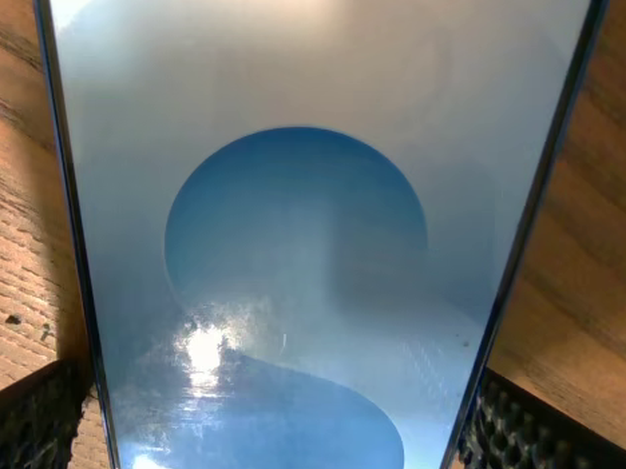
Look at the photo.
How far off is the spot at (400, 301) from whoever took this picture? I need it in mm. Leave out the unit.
81
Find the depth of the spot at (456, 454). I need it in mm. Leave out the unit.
103
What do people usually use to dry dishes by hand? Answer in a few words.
A tea towel.
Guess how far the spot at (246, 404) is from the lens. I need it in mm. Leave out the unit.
88
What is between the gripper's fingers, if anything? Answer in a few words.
A flat, shiny blue-and-white object.
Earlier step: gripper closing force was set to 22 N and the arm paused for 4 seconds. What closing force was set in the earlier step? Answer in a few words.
22 N
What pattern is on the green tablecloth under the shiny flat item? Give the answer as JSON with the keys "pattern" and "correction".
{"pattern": null, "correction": "There is no green tablecloth; the surface underneath is brown and looks like wood."}
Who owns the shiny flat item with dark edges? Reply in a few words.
Can't tell from the photo.
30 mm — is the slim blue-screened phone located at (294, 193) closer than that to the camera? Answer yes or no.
no
